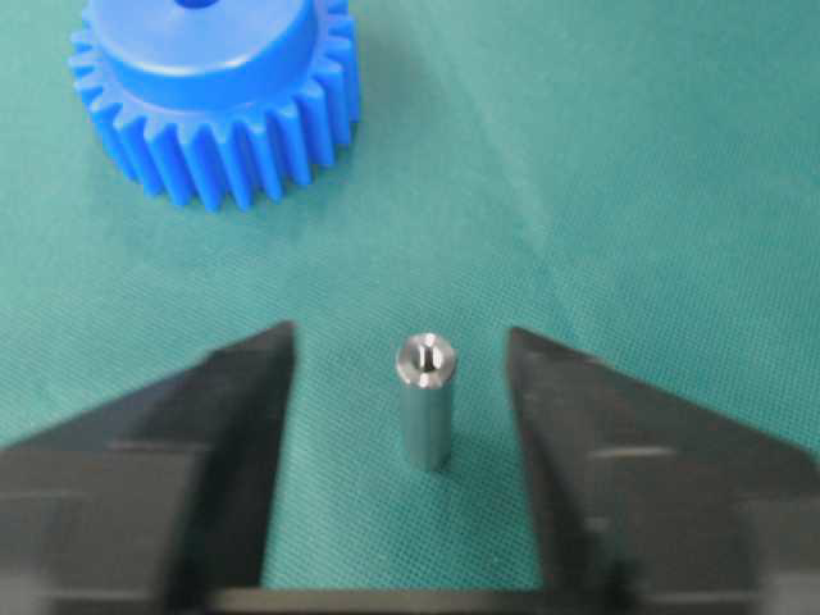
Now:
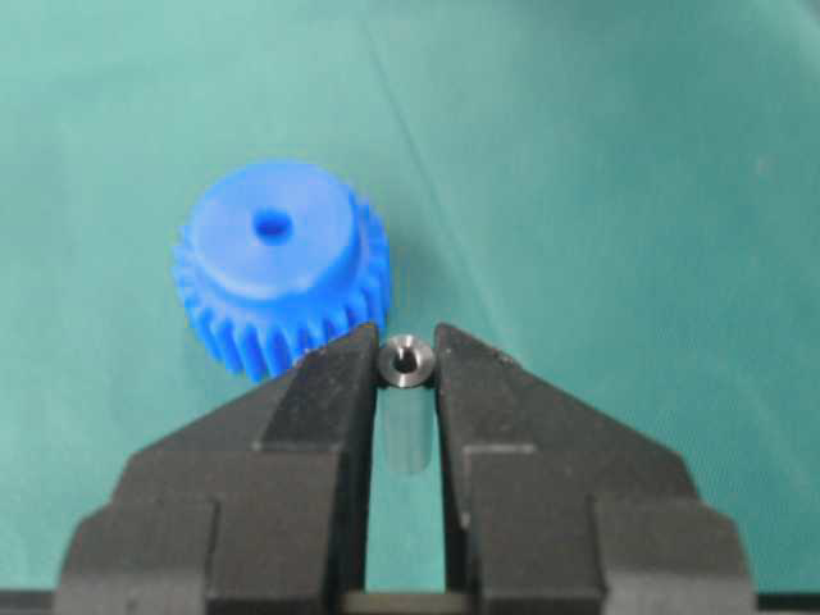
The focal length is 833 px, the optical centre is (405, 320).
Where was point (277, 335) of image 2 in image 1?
[204, 132]
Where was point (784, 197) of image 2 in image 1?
out of view
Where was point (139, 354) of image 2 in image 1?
[30, 174]
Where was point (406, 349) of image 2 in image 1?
moved
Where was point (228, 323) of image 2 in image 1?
[140, 123]
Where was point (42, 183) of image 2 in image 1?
out of view
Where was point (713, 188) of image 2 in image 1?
out of view
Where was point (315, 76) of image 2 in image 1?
out of view
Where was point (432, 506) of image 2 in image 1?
hidden
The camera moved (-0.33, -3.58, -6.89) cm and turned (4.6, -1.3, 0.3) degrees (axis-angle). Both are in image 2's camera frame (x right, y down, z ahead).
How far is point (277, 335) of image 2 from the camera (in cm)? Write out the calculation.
Same point in image 1: (204, 132)
Lens distortion: small
Without the rotation = (204, 132) rotated by (-4.6, 1.3, -0.3) degrees = (226, 203)
Disparity in y = 203 - 335 = -132 px
Pixels from centre = 203 - 320 = -117 px
Depth = (focal length · move down - pixels from centre · move ahead) / disparity = (833 · (-3.58) - (-117) · (-6.89)) / (-132) = (-2982.14 - 806.13) / (-132) = -3788.27 / (-132) = 28.7 cm
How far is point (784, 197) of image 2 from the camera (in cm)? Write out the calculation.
Same point in image 1: out of view, so can't triangulate
Depth by eye ≈ 35.1 cm
